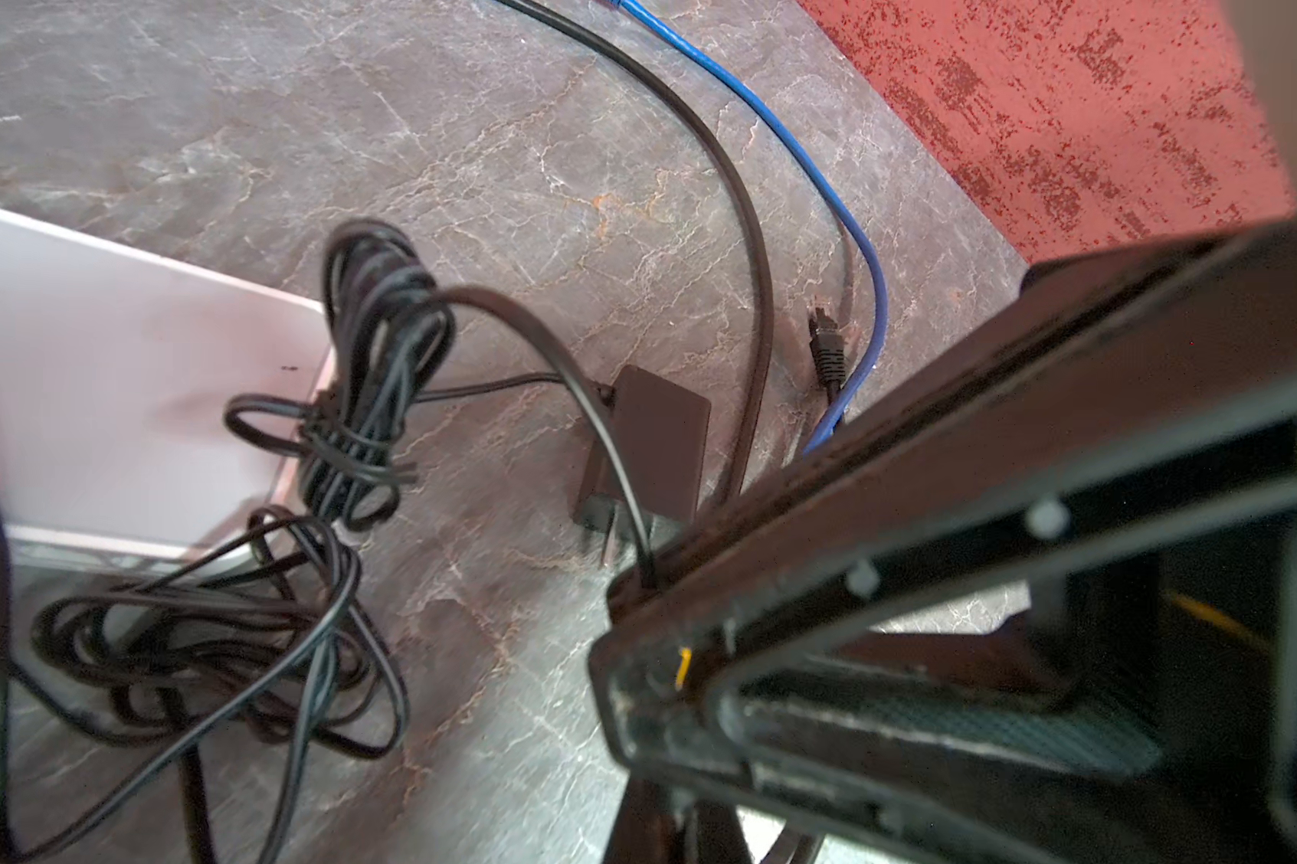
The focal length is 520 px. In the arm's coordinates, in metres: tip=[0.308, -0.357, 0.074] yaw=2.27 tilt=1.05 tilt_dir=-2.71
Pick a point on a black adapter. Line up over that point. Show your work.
Black adapter: at (657, 413)
Spot straight below the gripper: (576, 765)
Offset right in the image ≈ 0.011 m
Offset up in the image ≈ 0.095 m
Image right, in the arm's axes = (cos(yaw), sin(yaw)) = (cos(2.27), sin(2.27)) = (-0.644, 0.765)
Image up, in the arm's axes = (-sin(yaw), cos(yaw)) = (-0.765, -0.644)
Move = offset right * image right + offset up * image up = 0.011 * (-0.644, 0.765) + 0.095 * (-0.765, -0.644) = (-0.080, -0.053) m
New position = tip + move = (0.308, -0.357) + (-0.080, -0.053) = (0.228, -0.410) m
Distance to move = sqrt((-0.080)^2 + (-0.053)^2) = 0.096 m
Lined up before the move (within 0.02 m)? 0.096 >= 0.02, so no
